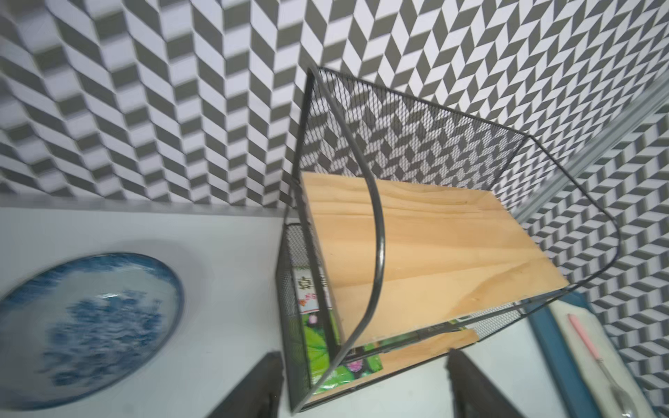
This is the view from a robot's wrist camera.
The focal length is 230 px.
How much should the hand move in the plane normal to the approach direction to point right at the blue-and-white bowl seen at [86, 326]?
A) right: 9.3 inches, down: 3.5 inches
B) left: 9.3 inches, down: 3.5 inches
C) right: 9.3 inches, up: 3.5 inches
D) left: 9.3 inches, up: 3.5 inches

B

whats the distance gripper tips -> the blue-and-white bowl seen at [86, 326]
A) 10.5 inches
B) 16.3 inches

A

